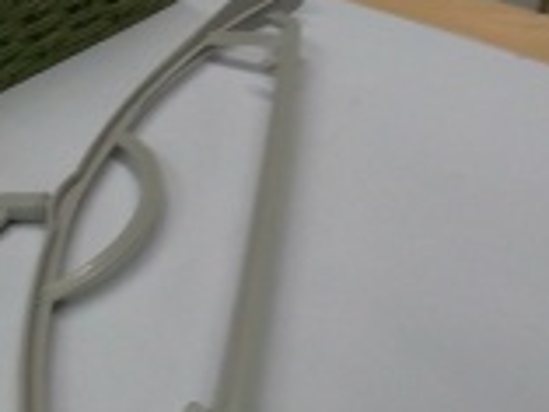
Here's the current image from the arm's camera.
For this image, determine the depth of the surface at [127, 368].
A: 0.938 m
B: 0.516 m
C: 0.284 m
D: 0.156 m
C
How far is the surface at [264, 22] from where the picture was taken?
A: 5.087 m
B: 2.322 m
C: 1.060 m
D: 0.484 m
D
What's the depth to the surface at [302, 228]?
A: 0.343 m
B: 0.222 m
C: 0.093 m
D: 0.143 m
A
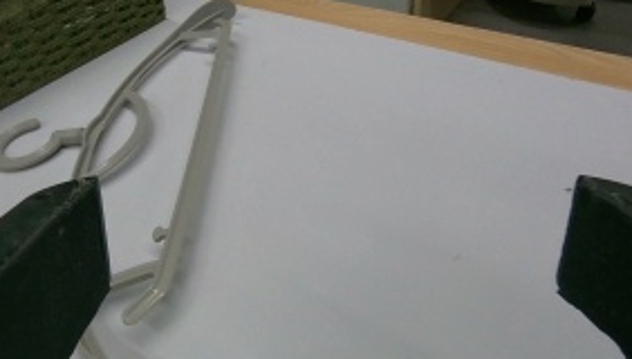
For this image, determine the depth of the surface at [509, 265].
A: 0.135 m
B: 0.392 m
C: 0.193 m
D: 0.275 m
D
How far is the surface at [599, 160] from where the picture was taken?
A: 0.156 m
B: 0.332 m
B
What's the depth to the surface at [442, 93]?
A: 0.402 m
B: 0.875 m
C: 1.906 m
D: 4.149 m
A
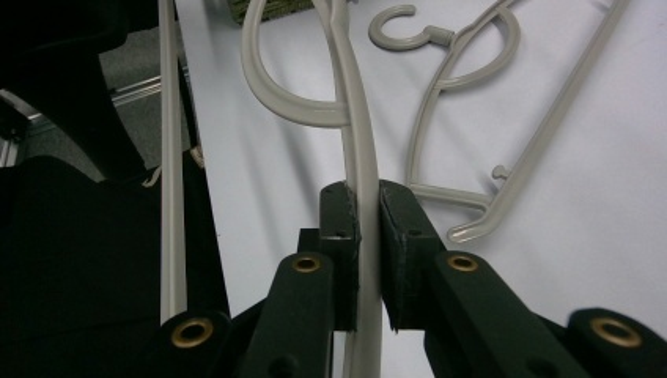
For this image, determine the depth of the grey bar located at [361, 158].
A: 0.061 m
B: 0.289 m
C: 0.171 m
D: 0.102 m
D
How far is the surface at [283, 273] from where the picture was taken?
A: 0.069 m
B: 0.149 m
A
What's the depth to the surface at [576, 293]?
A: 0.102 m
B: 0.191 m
B
